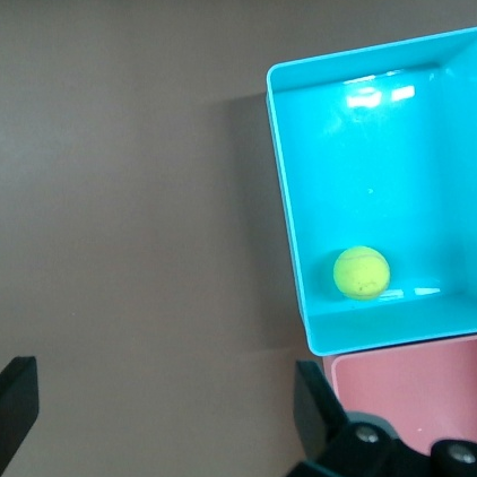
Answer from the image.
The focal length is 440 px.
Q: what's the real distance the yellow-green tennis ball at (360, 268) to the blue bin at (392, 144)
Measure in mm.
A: The blue bin at (392, 144) lies at a distance from the yellow-green tennis ball at (360, 268) of about 172mm.
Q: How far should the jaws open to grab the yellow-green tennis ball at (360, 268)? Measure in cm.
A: The real-world width of the yellow-green tennis ball at (360, 268) is close to 6.3cm.
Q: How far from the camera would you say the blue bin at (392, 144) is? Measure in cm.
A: The z-distance from the camera to the blue bin at (392, 144) is 56.0cm.
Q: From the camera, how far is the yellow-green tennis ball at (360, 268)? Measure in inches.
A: The estimated depth of the yellow-green tennis ball at (360, 268) from the camera is 20.1in.
